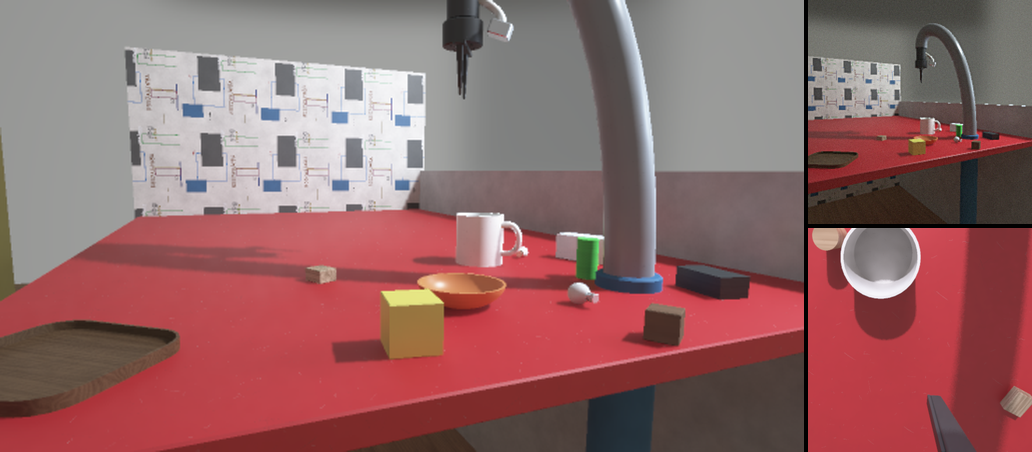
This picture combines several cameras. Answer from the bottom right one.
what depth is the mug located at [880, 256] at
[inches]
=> 14.5 in or so.
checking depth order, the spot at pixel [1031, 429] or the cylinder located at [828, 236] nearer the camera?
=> the cylinder located at [828, 236]
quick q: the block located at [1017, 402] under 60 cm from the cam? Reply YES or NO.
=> YES
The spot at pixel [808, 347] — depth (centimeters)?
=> I'd estimate 40.9 cm.
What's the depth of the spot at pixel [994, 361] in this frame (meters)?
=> The camera is 0.444 m from the spot at pixel [994, 361].
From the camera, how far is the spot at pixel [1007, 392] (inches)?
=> I'd estimate 18.3 in.
